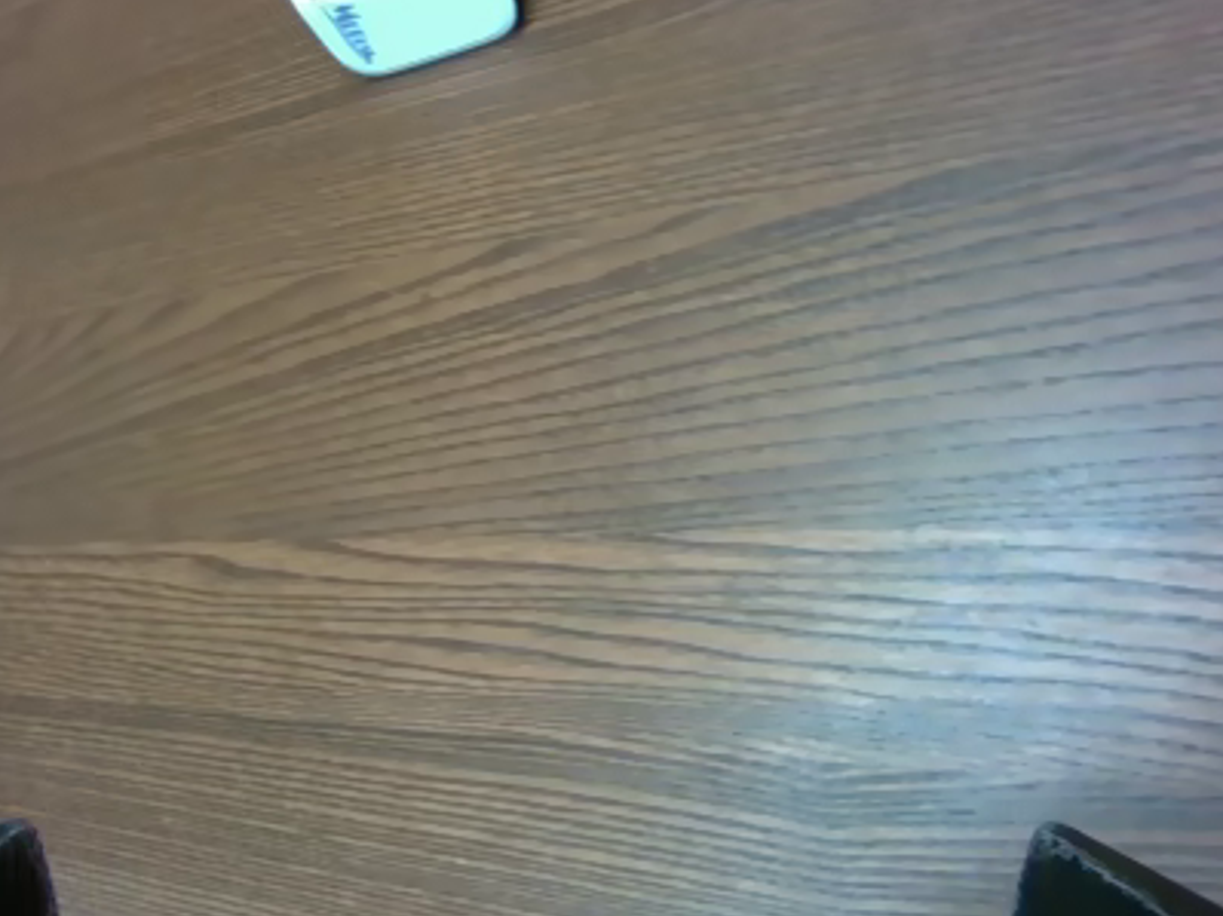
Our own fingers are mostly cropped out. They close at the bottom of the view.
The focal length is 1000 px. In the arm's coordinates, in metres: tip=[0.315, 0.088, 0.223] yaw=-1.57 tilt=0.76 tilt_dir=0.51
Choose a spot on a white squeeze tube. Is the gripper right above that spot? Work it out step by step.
White squeeze tube: pixel (396, 16)
Going straight down, the gripper lands at: (855, 779)
Error right in the picture ≈ -0.160 m
Error up in the picture ≈ 0.302 m
Picture right, in the arm's axes = (cos(yaw), sin(yaw)) = (cos(-1.57), sin(-1.57)) = (0.001, -1.000)
Picture up, in the arm's axes = (-sin(yaw), cos(yaw)) = (1.000, 0.001)
Move = error right × picture right + error up × picture up = -0.160 × (0.001, -1.000) + 0.302 × (1.000, 0.001) = (0.302, 0.160) m
Target = tip + move = (0.315, 0.088) + (0.302, 0.160) = (0.617, 0.248) m
Distance to move = √(0.302² + 0.160²) = 0.342 m
Lined up (within 0.02 m)? 0.342 ≥ 0.02, so no
